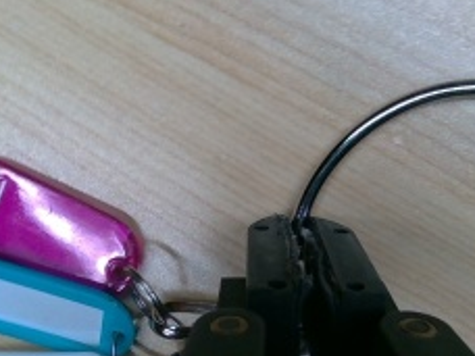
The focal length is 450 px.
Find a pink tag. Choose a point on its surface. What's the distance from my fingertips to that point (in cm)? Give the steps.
Where the fingertips would meet: pixel (295, 274), depth ≈ 11.2 cm
Pink tag: pixel (26, 219), depth ≈ 10.1 cm
Forward = object depth − fingertip depth = 10.1 − 11.2 = -1.1 cm
Right of the fingertips ≈ -6.1 cm
Down from the fingertips ≈ -1.3 cm
Distance = √(forward² + right² + down²) = √((-1.1)² + (-6.1)² + (-1.3)²) = 6.3 cm
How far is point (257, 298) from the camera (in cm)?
7.5
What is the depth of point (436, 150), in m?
0.103
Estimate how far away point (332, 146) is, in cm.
10.3
